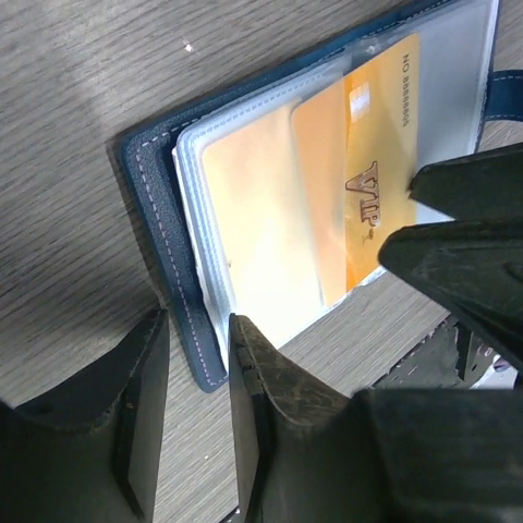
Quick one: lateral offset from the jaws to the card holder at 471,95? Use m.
Close to 0.106 m to the right.
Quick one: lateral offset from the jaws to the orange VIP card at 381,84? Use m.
Close to 0.059 m to the right.
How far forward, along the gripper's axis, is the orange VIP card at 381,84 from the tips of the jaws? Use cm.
The orange VIP card at 381,84 is 5.5 cm ahead.
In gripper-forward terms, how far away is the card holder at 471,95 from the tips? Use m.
Approximately 0.082 m.
